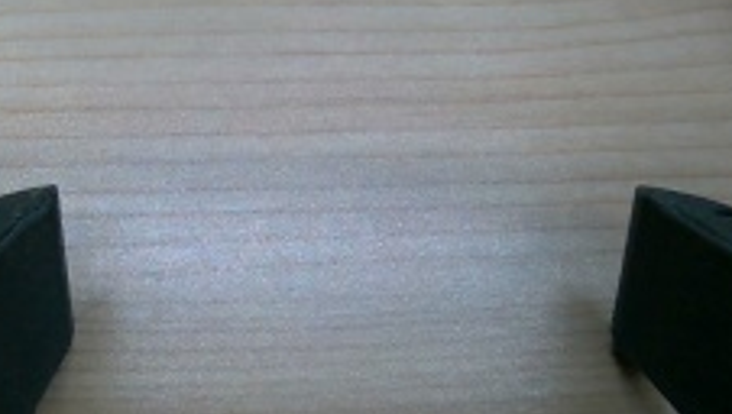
[request] Looking at this photo, is the spot at pixel (668, 276) or the spot at pixel (205, 228) farther from where the picture was taken?
[reply] The spot at pixel (205, 228)
[request] I'd like the distance from the camera to the spot at pixel (102, 189). (in cm)
[reply] 10.8 centimeters
[request] Where along the depth axis is the spot at pixel (27, 337), counting from the camera (cm)?
[reply] 7.5 centimeters
[request] Tell me whether the spot at pixel (66, 33) is closer to the camera than the spot at pixel (1, 266).
[reply] No
[request] How far from the camera would you say the spot at pixel (646, 101) is (cm)?
[reply] 12.8 centimeters
